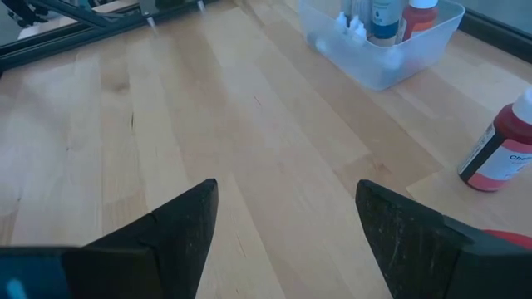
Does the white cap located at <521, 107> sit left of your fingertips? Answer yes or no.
no
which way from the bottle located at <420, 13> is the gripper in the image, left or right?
left
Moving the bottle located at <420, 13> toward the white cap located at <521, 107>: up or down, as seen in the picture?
down
